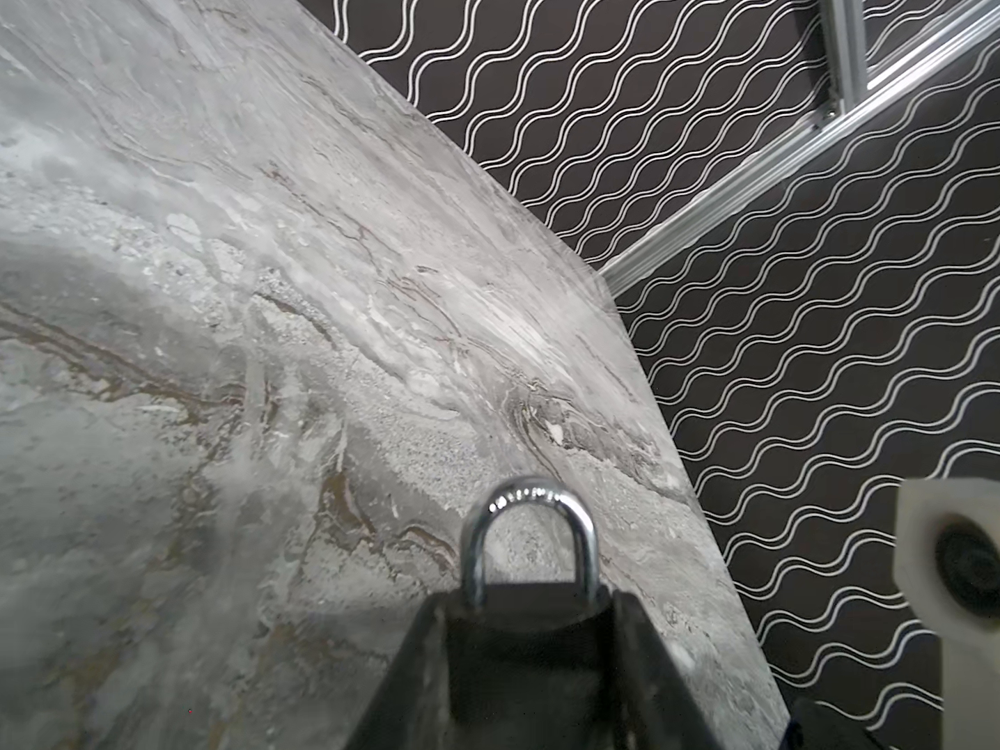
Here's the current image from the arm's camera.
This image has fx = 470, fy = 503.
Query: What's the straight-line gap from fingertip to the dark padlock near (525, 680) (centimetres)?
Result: 1.4 centimetres.
